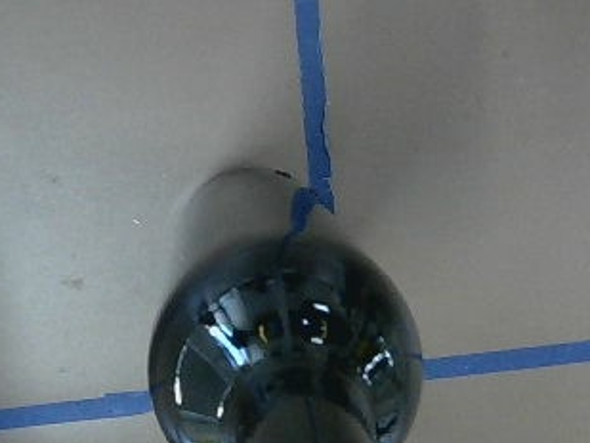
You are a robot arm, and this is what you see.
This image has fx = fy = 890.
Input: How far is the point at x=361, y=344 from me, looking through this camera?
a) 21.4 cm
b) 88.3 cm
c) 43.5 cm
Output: a) 21.4 cm
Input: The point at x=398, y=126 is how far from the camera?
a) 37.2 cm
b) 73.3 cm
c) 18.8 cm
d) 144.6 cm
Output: a) 37.2 cm
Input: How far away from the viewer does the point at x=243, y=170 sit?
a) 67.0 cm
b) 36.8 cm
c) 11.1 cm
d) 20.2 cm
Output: b) 36.8 cm
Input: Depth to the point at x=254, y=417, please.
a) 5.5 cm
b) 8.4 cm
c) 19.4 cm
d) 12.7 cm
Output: c) 19.4 cm
